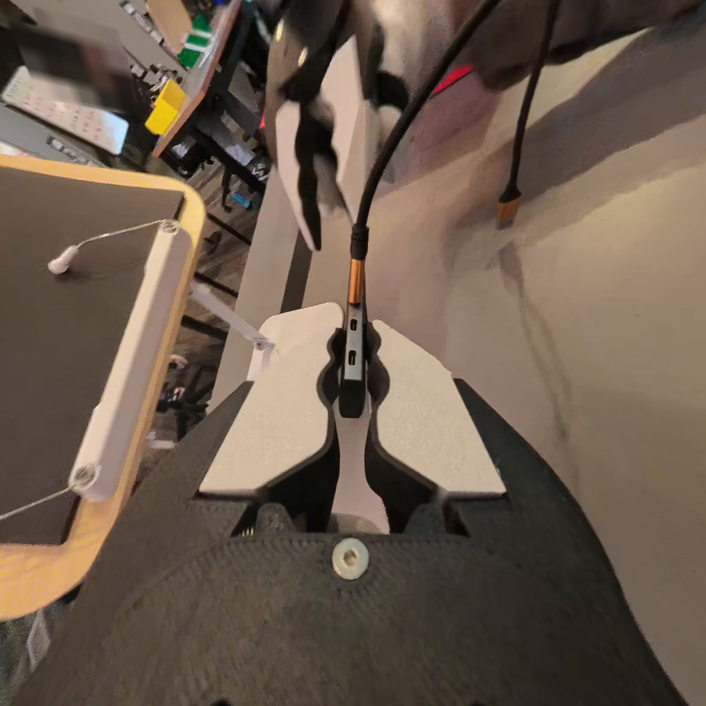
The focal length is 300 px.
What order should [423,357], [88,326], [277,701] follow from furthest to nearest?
[88,326]
[423,357]
[277,701]

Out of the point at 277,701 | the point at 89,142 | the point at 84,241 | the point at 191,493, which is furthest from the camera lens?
the point at 89,142

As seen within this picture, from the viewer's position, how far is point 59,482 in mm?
185

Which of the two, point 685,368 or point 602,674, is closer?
point 602,674

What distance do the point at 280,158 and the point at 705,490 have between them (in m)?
0.302

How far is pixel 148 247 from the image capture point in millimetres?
250

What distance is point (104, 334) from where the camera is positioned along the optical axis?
220mm

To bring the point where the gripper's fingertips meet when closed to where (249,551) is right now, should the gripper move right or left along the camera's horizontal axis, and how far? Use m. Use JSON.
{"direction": "left", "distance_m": 0.018}

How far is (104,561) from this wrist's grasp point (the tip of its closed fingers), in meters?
0.111

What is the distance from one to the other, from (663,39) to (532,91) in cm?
8.6

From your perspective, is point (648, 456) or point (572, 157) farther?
point (572, 157)

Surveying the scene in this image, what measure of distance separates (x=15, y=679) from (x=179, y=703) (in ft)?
15.238

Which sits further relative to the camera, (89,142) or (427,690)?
(89,142)

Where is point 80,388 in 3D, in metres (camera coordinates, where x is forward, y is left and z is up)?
(0.205, 0.189, -0.025)

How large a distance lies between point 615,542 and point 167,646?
21.3 cm

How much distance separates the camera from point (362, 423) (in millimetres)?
282

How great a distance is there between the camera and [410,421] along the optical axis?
7.9 cm

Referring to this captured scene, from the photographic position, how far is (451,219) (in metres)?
0.291

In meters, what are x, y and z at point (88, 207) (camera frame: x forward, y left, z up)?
(0.259, 0.231, 0.127)

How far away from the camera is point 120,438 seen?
0.191 m

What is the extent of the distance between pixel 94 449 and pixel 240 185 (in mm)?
3370

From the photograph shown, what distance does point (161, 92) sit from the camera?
1.909m

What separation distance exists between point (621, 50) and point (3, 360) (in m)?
0.524

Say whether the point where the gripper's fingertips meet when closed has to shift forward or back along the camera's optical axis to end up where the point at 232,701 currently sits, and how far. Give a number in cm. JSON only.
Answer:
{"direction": "back", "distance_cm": 10.6}

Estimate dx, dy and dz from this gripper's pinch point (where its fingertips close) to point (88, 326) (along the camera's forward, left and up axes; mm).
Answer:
(79, 198, 9)

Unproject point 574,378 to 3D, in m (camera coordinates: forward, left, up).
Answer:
(0.192, -0.144, -0.016)

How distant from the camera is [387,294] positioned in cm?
31.3
